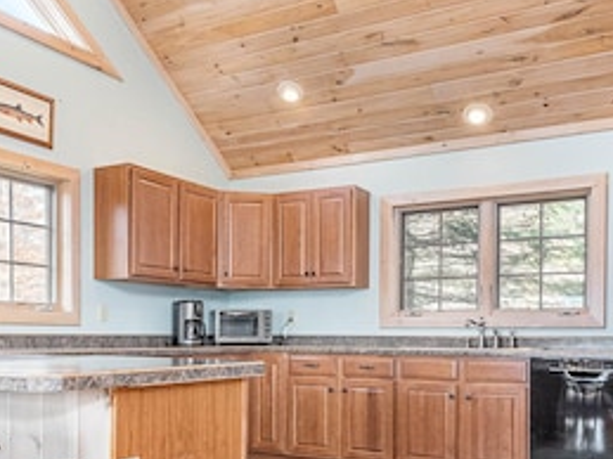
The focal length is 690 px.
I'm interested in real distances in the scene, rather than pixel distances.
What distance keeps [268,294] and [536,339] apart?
2198 mm

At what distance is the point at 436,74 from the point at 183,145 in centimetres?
204

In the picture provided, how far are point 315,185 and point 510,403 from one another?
2.48 metres

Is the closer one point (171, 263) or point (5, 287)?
point (5, 287)

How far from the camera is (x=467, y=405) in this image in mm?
4274

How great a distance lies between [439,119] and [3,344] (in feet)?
10.9

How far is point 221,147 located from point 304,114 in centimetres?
90

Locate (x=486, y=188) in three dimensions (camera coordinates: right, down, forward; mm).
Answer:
(1290, -271, 5118)

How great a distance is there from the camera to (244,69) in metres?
5.28

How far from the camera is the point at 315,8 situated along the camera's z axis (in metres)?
4.72

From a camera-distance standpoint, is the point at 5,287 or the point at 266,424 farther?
the point at 266,424

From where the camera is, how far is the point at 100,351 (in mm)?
4517

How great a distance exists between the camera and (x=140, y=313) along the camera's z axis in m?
5.07

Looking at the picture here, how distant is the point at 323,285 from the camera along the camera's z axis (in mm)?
5337

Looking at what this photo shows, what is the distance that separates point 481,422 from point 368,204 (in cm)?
201

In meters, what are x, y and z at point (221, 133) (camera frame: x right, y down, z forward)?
(-0.72, -0.77, 5.86)

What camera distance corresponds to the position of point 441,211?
534 cm

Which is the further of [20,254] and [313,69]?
[313,69]

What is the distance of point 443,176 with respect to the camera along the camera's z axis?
530 centimetres

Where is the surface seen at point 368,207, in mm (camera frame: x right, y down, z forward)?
(475, -151, 5533)

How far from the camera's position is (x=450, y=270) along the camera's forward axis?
5.22 m
